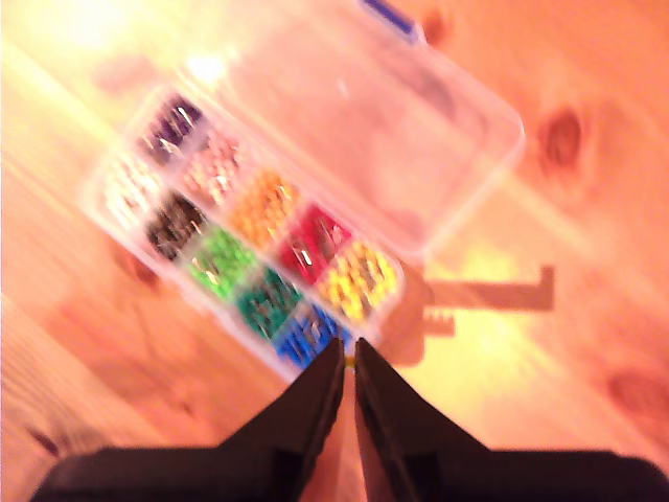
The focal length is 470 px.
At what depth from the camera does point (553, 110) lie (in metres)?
0.190

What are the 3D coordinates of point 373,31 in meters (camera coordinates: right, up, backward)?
(0.013, 0.091, -0.195)

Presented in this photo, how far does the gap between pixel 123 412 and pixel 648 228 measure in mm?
238

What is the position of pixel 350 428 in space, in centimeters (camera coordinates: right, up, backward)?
(0.4, -7.6, -20.7)

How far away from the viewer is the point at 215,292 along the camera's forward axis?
0.644 feet

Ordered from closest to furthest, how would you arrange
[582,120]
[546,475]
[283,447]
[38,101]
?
1. [546,475]
2. [283,447]
3. [582,120]
4. [38,101]

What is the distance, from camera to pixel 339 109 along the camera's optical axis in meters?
0.198

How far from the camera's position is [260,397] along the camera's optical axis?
8.29 inches

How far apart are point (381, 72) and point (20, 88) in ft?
0.530

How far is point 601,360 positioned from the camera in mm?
194

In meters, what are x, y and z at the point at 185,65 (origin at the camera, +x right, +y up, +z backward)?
(-0.067, 0.081, -0.204)

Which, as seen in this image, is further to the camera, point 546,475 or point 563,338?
point 563,338

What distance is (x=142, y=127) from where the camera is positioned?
202 mm

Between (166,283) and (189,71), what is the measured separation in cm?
9.3

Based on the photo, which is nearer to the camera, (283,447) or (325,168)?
(283,447)

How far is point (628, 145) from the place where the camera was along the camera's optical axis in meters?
0.188

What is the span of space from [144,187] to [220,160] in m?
0.034

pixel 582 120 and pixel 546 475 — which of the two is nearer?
pixel 546 475

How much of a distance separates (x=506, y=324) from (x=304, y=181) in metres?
0.102

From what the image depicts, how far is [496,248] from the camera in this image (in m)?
0.196

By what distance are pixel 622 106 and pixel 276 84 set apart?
0.458ft

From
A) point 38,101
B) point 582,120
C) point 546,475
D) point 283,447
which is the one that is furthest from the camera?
point 38,101

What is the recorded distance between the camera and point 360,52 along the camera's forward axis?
196 millimetres
